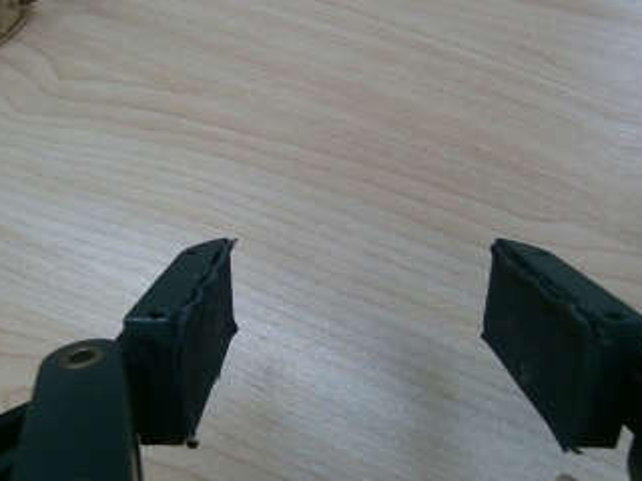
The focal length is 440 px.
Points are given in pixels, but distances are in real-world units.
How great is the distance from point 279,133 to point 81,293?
0.096 meters

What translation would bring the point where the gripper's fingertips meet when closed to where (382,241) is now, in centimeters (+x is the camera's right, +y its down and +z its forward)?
(1.3, -0.6, 4.2)

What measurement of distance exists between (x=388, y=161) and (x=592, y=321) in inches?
4.56

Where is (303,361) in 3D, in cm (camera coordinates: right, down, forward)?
(-0.5, 3.7, 13.4)

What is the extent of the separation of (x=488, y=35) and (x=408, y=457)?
0.639ft

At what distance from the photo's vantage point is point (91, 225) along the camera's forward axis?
0.160m

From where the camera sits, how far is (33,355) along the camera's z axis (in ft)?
0.444

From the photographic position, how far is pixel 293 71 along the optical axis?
200 mm

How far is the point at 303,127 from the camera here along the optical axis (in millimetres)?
183

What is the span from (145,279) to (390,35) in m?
0.161

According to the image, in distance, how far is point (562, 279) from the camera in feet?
0.256

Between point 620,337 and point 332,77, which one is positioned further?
point 332,77

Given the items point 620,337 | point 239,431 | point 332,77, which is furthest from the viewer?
point 332,77

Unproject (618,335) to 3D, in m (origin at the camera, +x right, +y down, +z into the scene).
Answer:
(0.045, 0.014, 0.065)

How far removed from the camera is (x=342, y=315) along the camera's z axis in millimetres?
141

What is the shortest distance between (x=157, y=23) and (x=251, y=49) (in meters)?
0.055

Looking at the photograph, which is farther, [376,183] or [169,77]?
[169,77]

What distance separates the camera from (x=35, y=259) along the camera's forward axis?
0.502 feet

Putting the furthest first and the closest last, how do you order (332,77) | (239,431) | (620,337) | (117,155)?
(332,77) → (117,155) → (239,431) → (620,337)

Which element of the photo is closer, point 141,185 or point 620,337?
point 620,337

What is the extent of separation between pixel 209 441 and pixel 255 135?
116 mm

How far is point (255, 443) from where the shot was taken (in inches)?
4.81

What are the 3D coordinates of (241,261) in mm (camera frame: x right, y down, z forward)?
(-27, 7, 151)

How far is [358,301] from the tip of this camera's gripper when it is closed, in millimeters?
34

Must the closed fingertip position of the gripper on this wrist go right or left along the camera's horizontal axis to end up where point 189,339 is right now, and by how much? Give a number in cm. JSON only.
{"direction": "left", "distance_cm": 3.1}

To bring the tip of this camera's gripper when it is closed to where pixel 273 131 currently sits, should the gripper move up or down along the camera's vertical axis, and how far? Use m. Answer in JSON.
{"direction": "up", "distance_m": 0.052}

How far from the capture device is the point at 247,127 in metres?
0.183
